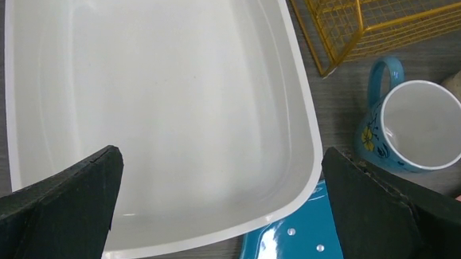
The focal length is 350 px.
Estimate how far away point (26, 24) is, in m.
0.356
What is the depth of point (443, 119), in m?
0.323
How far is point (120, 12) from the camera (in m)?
0.431
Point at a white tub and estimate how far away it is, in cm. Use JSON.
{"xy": [153, 80], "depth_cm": 40.8}
